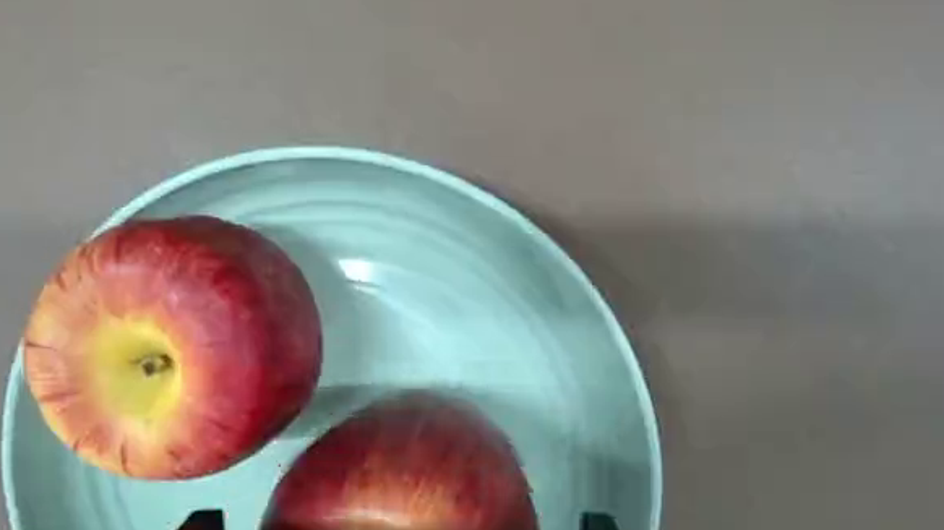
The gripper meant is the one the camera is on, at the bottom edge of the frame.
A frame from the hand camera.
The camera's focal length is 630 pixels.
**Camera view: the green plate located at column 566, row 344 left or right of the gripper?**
Right.

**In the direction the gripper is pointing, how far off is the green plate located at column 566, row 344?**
1.3 in.

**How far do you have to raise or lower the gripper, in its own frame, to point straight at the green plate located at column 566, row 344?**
Up: 1.6 in.

